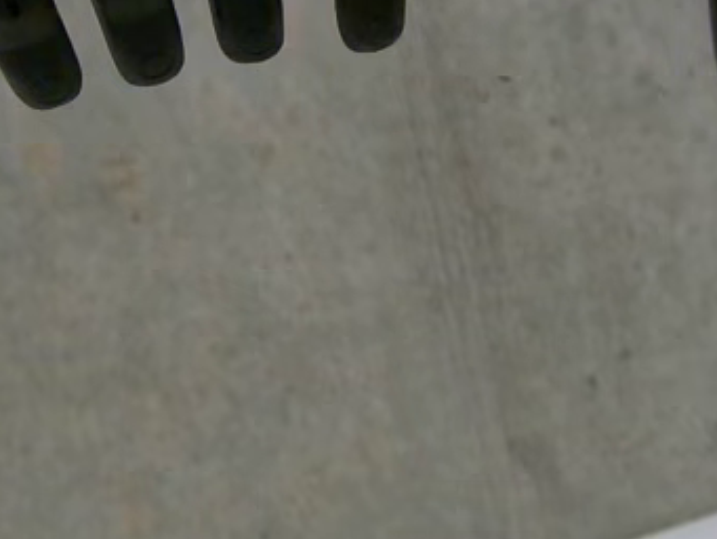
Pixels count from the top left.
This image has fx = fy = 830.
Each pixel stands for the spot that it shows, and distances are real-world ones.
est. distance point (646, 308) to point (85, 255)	47.8 centimeters
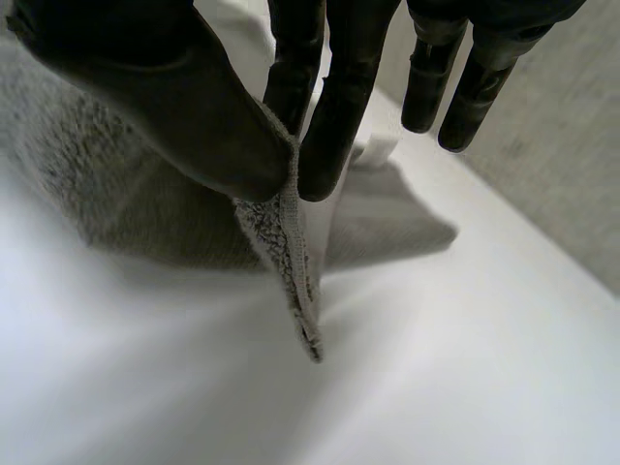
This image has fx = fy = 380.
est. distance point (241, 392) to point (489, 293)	30.6 centimeters
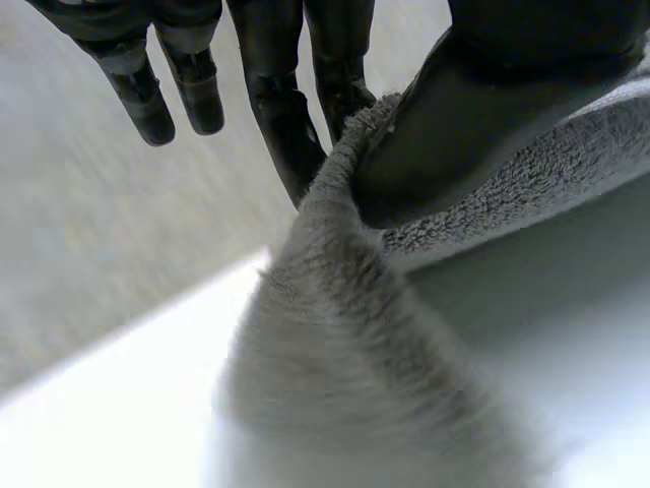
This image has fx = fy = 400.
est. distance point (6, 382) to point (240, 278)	33.5 centimeters
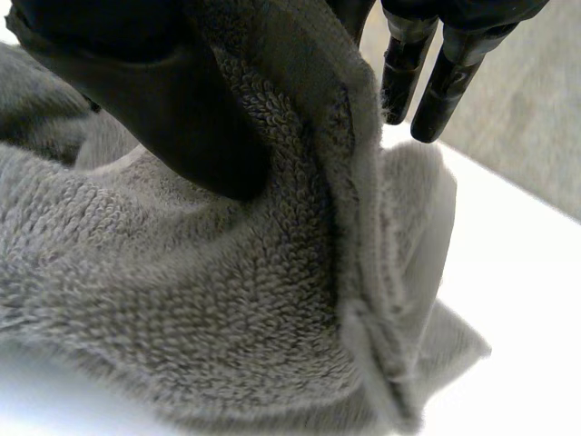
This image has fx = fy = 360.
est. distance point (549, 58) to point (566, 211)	22.9 centimeters
